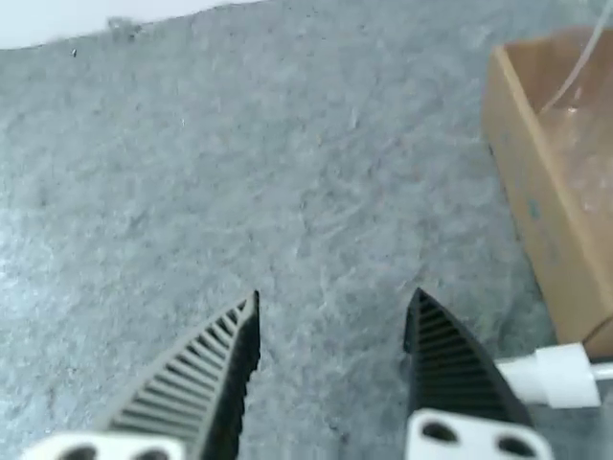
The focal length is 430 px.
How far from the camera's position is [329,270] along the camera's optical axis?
0.250m

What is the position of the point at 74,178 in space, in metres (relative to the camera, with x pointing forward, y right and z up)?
(0.338, -0.180, 0.042)

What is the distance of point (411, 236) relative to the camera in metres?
0.252

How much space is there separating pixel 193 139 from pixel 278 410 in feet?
0.738

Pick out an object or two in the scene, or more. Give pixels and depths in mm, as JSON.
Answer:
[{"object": "grey mat", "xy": [288, 172], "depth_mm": 307}]

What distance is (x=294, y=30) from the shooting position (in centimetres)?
41.5

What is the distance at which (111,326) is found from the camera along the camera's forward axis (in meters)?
0.256

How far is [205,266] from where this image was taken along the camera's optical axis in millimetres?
268

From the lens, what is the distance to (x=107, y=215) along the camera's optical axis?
31.0cm

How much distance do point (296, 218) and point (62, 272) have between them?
6.23 inches

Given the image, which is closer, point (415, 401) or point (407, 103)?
point (415, 401)

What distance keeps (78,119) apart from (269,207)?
217mm

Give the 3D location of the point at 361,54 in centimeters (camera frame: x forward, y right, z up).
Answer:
(37.6, 4.9, 15.5)

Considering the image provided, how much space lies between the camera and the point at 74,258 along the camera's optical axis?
291mm

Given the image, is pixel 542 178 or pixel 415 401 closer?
pixel 415 401

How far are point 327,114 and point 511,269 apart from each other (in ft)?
0.592

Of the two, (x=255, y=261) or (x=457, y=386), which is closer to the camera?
(x=457, y=386)

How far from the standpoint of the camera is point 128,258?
284 millimetres
